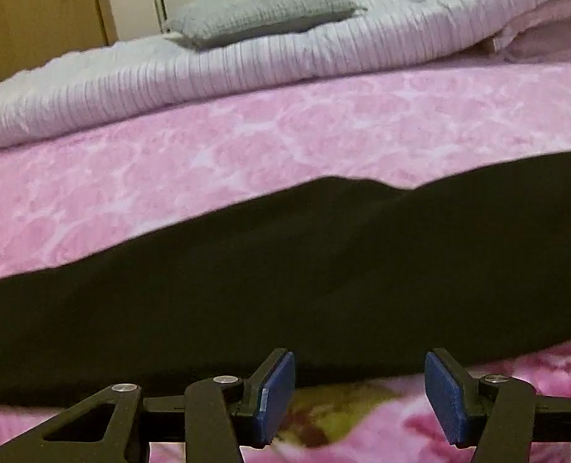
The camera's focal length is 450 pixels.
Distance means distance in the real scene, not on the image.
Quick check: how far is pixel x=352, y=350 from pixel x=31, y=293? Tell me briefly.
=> The distance separating pixel x=352, y=350 and pixel x=31, y=293 is roughly 0.338 m.
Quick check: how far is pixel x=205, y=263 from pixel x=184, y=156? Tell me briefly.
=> The distance separating pixel x=205, y=263 and pixel x=184, y=156 is roughly 0.334 m.
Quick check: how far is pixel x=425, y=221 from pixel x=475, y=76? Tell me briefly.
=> The distance separating pixel x=425, y=221 and pixel x=475, y=76 is roughly 0.516 m.
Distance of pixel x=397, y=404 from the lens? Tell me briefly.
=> The depth of pixel x=397, y=404 is 0.253 m.
